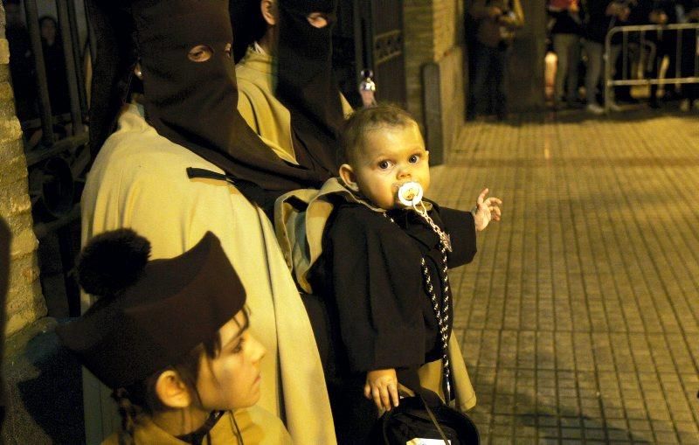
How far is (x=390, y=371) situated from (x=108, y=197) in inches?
36.9

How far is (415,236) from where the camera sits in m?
2.87

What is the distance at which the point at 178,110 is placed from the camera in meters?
2.85

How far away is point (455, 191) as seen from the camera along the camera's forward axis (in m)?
8.99

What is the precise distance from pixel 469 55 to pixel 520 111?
3.97 ft

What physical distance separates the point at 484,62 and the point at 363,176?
1075cm

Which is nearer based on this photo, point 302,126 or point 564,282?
point 302,126

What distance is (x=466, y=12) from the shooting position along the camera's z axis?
46.4 feet

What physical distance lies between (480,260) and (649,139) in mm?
5705

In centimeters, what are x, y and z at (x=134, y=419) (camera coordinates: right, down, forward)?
(-50, 46, 215)

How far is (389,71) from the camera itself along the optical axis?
914 cm

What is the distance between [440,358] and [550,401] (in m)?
1.62

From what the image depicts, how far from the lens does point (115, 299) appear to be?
6.46 ft

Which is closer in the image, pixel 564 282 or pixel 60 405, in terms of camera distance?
pixel 60 405

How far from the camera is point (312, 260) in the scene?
9.06 ft

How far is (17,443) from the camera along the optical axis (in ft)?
9.19

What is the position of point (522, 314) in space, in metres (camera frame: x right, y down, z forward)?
(1.04, 0.55, 5.56)

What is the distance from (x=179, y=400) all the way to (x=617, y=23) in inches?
503

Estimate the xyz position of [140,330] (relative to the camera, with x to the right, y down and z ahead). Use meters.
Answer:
(-0.43, 0.22, 1.90)

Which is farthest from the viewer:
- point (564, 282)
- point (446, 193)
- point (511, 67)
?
point (511, 67)

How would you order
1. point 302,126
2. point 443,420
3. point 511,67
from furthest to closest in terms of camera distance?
point 511,67
point 302,126
point 443,420

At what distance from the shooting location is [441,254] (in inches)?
116
